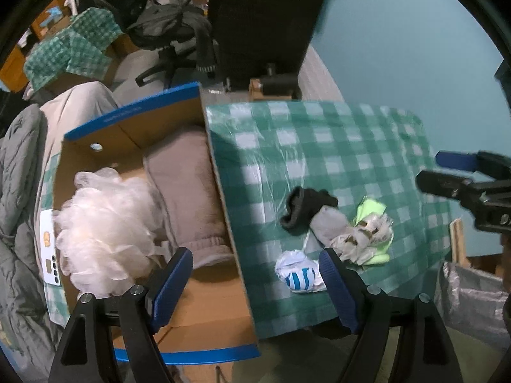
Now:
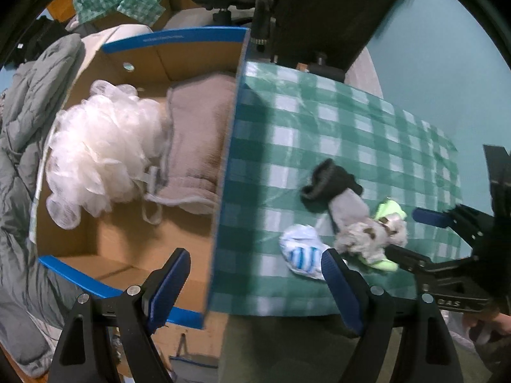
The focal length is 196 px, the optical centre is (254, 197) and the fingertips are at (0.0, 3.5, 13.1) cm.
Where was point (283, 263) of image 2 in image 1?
[285, 286]
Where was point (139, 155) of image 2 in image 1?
[145, 233]
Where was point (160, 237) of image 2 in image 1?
[187, 295]
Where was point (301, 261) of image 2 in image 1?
[298, 283]
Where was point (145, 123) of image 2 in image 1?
[139, 202]
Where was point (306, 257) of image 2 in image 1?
[300, 278]
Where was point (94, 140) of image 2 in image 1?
[103, 234]
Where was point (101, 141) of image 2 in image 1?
[109, 233]
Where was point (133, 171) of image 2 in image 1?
[146, 248]
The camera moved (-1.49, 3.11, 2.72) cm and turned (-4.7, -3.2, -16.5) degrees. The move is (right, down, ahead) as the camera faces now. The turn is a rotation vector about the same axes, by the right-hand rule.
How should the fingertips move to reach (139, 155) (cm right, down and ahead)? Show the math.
Match in image 1: (145, 233)
Lens distortion: too large to triangulate
Depth by eye ≈ 17.8 cm
Right of the camera ≈ -12.2 cm
Down from the camera ≈ -4.4 cm
Offset = (right, down, depth) - fingertips = (-12.2, -4.4, 17.8) - (0.0, 3.5, 13.1) = (-12.2, -7.9, 4.7) cm
If I closed now, would that point be between the fingertips? no
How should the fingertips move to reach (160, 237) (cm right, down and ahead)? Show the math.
Match in image 1: (187, 295)
Lens distortion: too large to triangulate
Depth by eye ≈ 23.6 cm
Right of the camera ≈ -12.5 cm
Down from the camera ≈ 5.4 cm
Offset = (right, down, depth) - fingertips = (-12.5, 5.4, 23.6) - (0.0, 3.5, 13.1) = (-12.5, 1.9, 10.5) cm
If I closed now, would that point be between the fingertips? no
